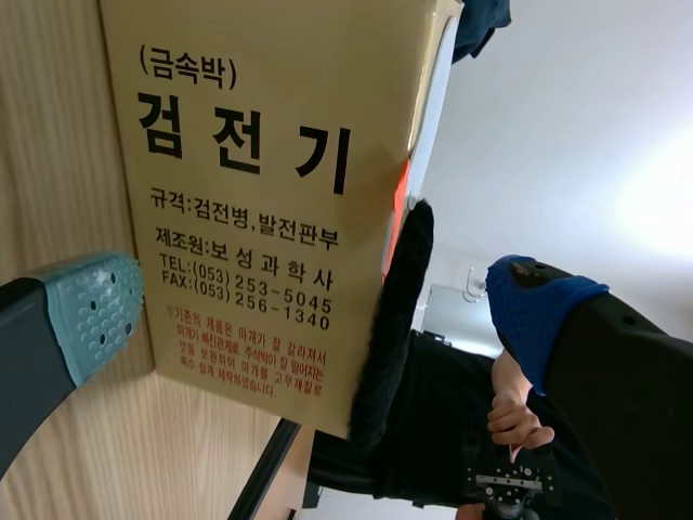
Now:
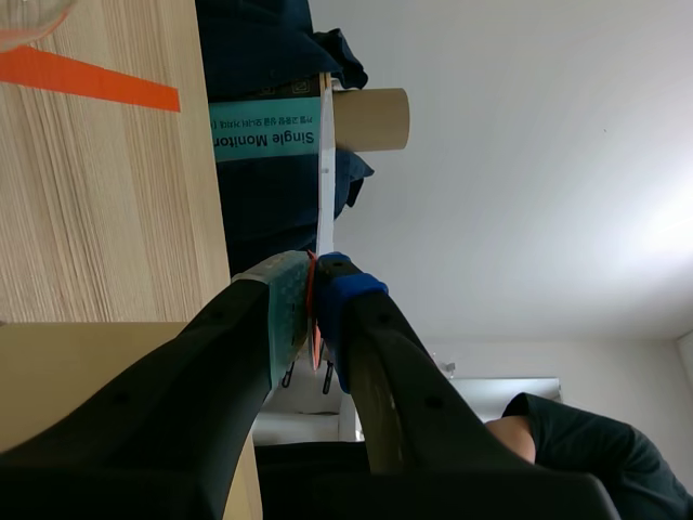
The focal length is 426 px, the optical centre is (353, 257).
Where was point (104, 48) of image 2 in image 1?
out of view
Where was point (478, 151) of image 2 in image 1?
[604, 49]
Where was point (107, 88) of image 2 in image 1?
out of view
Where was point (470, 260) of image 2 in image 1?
[545, 178]
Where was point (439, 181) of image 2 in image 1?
[547, 78]
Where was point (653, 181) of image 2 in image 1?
out of view
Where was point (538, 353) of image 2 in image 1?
hidden
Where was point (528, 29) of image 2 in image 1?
out of view
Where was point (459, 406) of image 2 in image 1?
on the gripper
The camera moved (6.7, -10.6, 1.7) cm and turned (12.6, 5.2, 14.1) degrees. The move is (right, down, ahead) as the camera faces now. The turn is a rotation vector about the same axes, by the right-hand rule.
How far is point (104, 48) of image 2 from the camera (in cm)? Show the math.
Same point in image 1: out of view, so can't triangulate
Estimated depth ≈ 27.0 cm
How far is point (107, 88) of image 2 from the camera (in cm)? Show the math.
Same point in image 1: out of view, so can't triangulate
Estimated depth ≈ 27.4 cm
